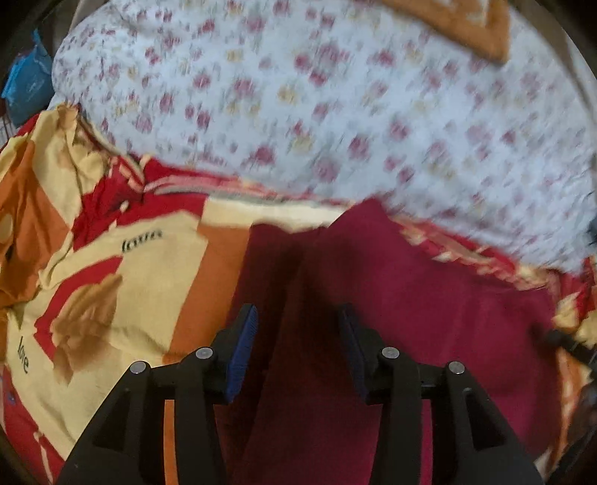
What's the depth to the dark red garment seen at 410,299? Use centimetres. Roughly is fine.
It's 13 centimetres away.
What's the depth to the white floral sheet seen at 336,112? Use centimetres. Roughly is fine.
It's 23 centimetres away.
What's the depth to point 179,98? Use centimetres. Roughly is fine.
It's 22 centimetres away.
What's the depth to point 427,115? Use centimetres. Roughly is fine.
It's 23 centimetres away.
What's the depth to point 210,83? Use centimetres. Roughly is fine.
It's 22 centimetres away.
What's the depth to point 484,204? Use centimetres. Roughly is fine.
It's 25 centimetres away.
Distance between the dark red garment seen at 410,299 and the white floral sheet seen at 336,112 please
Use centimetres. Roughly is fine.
Approximately 22 centimetres.
